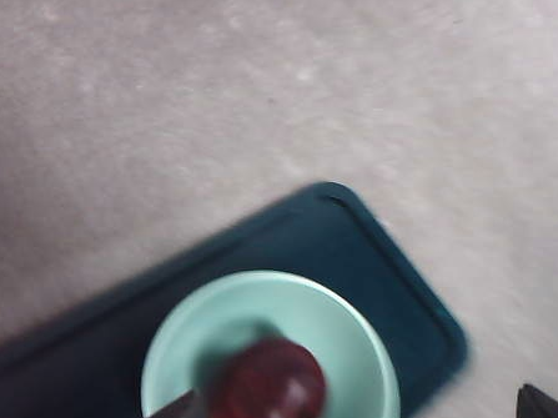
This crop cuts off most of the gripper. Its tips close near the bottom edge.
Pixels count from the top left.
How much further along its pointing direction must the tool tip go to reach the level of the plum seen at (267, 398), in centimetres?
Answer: Along the tool axis, the plum seen at (267, 398) sits beyond the tool tip by 14.0 cm.
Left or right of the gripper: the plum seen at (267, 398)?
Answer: To bring the tool in line with the plum seen at (267, 398), nudge it left.
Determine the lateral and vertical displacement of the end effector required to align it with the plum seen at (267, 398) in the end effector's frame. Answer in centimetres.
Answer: Aligning the claw with the plum seen at (267, 398) in the tool frame takes 4.9 cm left and 9.1 cm down.
